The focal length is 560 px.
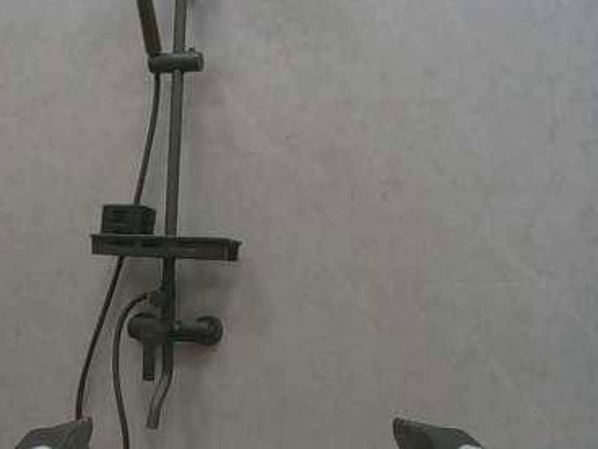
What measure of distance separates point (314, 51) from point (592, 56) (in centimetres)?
48.6

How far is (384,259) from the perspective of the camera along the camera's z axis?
1111mm

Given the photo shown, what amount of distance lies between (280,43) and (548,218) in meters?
0.60

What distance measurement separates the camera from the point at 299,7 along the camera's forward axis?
116.4cm

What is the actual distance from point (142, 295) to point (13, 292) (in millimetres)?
345

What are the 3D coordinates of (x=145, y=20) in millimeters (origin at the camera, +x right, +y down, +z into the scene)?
(-300, -399, 1101)

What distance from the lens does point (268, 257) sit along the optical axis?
3.745 feet

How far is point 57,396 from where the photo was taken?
118.5cm

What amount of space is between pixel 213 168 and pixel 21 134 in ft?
1.53

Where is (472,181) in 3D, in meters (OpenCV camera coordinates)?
(0.313, -0.077, 1.100)

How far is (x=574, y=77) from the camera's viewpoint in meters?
1.09

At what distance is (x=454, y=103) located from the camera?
1113mm

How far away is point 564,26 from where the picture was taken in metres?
1.10

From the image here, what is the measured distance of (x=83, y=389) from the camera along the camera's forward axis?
1.18m

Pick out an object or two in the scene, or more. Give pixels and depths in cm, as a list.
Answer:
- shower [156, 215]: 113.3 cm
